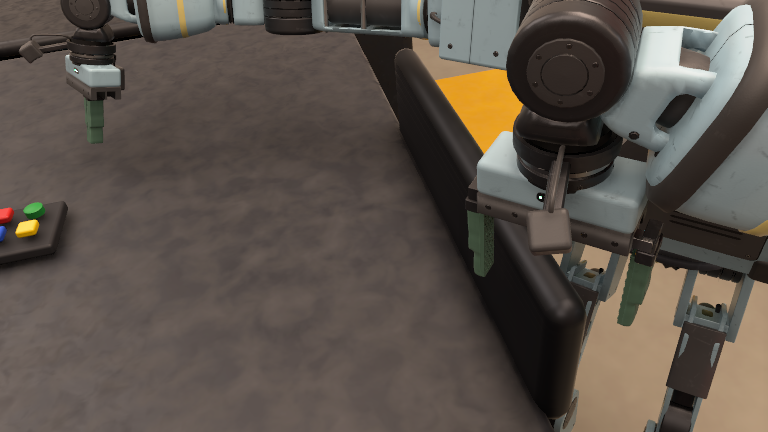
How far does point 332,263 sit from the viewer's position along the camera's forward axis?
809 mm

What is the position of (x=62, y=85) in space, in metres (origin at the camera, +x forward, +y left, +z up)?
(1.313, 0.682, 0.277)

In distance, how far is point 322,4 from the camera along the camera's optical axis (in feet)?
3.01

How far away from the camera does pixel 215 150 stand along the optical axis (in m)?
1.05

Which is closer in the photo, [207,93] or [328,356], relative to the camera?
[328,356]

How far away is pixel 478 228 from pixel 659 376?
1.53 metres

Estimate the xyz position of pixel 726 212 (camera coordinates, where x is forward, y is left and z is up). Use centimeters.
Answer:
(34.2, -18.9, 0.2)

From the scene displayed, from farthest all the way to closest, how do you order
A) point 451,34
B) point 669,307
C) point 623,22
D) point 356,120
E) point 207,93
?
point 669,307, point 207,93, point 356,120, point 451,34, point 623,22

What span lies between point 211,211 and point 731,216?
0.73 m

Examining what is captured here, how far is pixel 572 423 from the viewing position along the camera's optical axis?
1.28 meters

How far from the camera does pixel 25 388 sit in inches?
27.23

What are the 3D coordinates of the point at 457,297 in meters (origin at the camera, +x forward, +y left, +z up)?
(0.744, -0.088, -0.098)

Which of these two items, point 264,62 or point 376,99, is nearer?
point 376,99

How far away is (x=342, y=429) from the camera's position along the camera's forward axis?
2.028 feet

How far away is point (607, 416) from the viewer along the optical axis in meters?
1.69

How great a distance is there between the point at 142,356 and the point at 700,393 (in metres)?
0.89

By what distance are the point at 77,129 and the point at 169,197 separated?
0.34 metres

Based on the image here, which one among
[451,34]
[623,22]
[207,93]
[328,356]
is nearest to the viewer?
[623,22]

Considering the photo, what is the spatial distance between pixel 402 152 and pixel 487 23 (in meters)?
0.29

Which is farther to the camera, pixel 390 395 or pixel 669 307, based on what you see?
pixel 669 307

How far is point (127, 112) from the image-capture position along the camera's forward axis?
119.1cm

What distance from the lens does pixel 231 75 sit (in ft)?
4.21

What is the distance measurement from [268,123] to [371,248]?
1.321 ft
